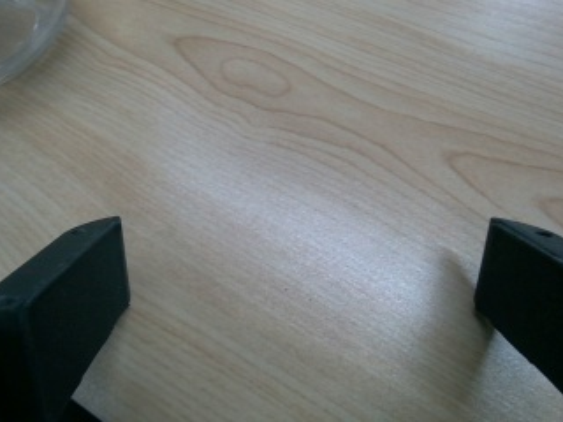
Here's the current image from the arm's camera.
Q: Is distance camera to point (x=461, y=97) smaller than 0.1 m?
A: no
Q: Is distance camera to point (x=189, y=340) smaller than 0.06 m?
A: no
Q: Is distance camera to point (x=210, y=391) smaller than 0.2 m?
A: yes
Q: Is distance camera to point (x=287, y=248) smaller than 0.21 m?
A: yes
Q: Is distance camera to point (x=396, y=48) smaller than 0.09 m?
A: no
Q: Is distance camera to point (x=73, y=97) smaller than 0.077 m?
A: no
